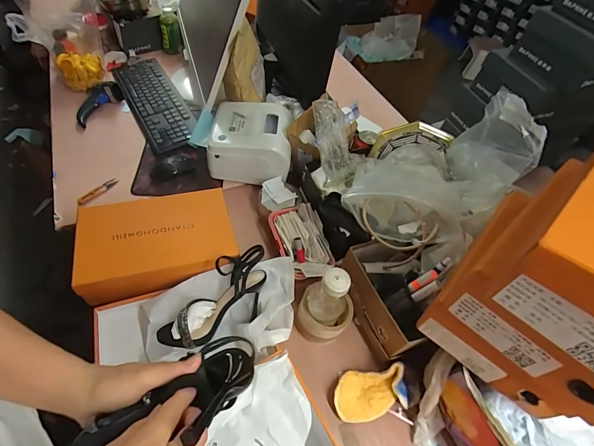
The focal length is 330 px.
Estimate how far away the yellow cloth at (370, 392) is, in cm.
54.0
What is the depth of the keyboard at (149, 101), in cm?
96.2
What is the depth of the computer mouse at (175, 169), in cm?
82.8
